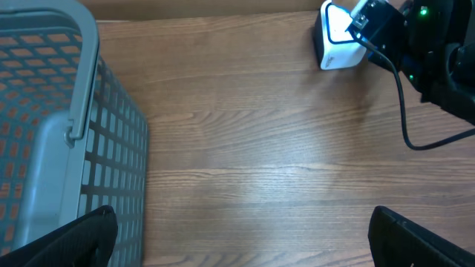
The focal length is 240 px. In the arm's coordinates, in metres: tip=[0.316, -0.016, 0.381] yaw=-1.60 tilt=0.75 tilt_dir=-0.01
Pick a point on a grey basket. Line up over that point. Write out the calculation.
Grey basket: pixel (75, 127)
Going straight down, the gripper lands at: (241, 209)
Error right in the picture ≈ -0.157 m
Error up in the picture ≈ 0.075 m
Picture right, in the arm's axes = (cos(yaw), sin(yaw)) = (cos(-1.60), sin(-1.60)) = (-0.029, -1.000)
Picture up, in the arm's axes = (-sin(yaw), cos(yaw)) = (1.000, -0.029)
Move = error right × picture right + error up × picture up = -0.157 × (-0.029, -1.000) + 0.075 × (1.000, -0.029) = (0.080, 0.155) m
Target = tip + move = (0.316, -0.016) + (0.080, 0.155) = (0.396, 0.139) m
Length of the move = √(0.080² + 0.155²) = 0.174 m
Lined up before moving (within 0.02 m)? 0.174 ≥ 0.02, so no
